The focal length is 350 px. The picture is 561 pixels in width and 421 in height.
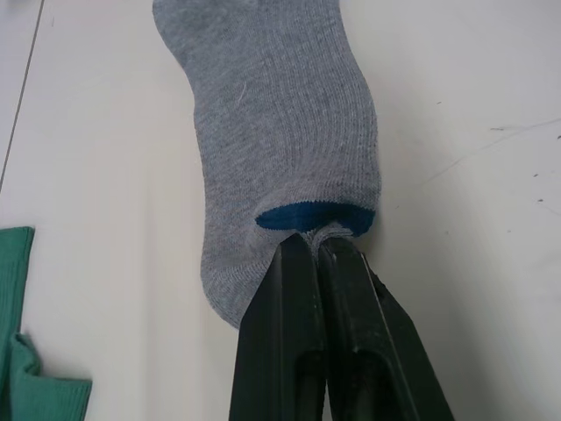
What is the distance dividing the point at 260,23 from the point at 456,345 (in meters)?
0.13

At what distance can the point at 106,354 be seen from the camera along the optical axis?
170mm

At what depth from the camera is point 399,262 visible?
113 mm

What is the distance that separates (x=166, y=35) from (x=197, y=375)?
0.508 feet

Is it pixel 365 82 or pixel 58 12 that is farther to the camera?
pixel 58 12

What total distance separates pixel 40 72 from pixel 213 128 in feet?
0.80

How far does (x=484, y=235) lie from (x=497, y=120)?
0.133 ft

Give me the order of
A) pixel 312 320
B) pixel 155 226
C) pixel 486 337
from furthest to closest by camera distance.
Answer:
pixel 155 226 → pixel 486 337 → pixel 312 320

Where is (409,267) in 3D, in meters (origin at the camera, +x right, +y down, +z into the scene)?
(0.041, 0.020, 0.111)

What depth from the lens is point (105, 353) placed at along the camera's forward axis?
171 millimetres

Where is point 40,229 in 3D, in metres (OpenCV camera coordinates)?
(-0.161, 0.016, 0.229)

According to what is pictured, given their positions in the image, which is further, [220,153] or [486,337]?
[220,153]

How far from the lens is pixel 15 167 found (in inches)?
10.47

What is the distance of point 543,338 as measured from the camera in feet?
0.31

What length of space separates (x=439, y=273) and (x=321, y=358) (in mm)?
67

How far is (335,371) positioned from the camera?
2.47 inches

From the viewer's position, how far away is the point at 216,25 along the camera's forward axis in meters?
0.15

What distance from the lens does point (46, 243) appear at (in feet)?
0.72

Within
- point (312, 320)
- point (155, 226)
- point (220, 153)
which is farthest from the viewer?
point (155, 226)

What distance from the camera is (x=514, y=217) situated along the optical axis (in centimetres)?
10.7

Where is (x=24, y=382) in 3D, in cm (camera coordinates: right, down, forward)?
(-13.7, 9.4, 18.2)

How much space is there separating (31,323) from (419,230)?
22.2cm

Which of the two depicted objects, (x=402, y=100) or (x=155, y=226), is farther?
(x=155, y=226)
